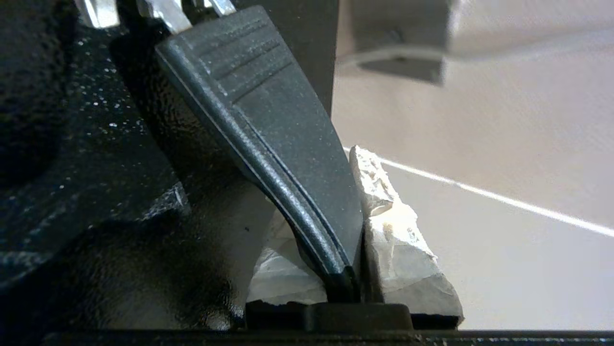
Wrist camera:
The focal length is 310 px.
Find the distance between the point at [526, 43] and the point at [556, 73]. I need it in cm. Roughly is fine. approximately 4 centimeters
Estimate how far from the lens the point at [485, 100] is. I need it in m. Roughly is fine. approximately 0.32 meters
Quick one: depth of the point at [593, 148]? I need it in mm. approximately 324 millimeters
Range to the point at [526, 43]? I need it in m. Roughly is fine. approximately 0.25 meters
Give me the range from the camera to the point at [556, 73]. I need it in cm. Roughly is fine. approximately 26 centimeters
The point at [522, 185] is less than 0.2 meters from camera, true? no
